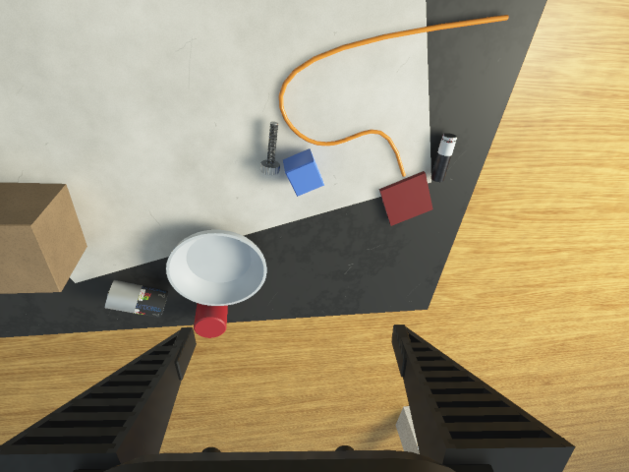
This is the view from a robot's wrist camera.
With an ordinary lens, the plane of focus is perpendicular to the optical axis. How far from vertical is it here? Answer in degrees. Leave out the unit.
52
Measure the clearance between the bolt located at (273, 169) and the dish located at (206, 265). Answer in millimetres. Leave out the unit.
75
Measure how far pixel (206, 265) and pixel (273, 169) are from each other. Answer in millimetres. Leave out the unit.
153
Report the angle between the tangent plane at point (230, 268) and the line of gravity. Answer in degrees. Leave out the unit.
90
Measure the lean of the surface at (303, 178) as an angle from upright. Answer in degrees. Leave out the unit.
90
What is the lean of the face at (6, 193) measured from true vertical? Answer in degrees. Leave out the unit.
0
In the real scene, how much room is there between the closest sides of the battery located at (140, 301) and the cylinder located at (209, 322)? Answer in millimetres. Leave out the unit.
38
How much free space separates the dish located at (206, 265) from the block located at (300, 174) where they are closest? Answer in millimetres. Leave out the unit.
76
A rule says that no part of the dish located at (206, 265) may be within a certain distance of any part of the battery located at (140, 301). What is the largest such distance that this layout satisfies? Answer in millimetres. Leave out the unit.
23
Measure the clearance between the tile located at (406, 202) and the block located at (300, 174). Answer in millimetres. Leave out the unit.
72
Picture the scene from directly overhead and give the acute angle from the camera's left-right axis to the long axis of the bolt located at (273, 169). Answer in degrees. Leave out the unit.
81
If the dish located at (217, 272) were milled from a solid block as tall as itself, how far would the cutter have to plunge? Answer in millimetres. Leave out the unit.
22
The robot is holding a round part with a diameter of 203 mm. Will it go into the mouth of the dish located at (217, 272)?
No
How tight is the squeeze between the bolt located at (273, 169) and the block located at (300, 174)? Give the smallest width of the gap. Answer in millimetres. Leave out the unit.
3
